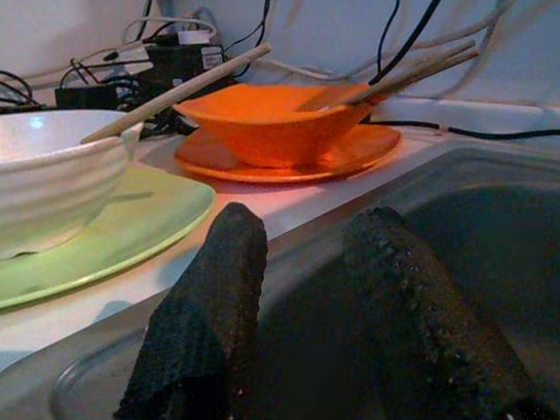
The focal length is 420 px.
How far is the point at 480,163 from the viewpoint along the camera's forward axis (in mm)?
353

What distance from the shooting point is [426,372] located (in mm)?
61

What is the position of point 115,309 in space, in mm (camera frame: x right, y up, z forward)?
(-76, -46, 193)

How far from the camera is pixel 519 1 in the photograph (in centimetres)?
36.1

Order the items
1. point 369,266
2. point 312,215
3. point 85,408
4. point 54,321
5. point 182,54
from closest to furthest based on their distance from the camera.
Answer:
1. point 369,266
2. point 85,408
3. point 54,321
4. point 312,215
5. point 182,54

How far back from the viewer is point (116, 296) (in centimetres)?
20.2

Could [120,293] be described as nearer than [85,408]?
No

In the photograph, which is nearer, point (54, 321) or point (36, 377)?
point (36, 377)

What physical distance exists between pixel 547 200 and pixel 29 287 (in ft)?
1.14

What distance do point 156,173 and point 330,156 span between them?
0.15 metres

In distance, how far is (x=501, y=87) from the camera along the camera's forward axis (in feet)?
1.32

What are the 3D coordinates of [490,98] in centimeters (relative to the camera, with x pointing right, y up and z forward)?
(21.6, 11.5, 41.6)

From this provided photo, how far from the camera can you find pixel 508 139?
40.5 cm

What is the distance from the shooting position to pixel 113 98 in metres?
0.51

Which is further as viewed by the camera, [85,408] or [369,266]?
[85,408]

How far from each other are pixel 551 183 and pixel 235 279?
1.068 ft

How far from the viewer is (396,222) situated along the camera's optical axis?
88 millimetres

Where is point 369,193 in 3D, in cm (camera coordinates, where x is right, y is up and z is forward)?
(6.7, 1.2, 31.0)

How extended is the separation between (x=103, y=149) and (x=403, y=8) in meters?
0.36

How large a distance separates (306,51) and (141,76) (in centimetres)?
26.5

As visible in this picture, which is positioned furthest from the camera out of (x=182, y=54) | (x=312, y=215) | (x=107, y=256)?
(x=182, y=54)

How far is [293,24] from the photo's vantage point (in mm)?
552

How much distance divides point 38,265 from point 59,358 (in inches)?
3.19
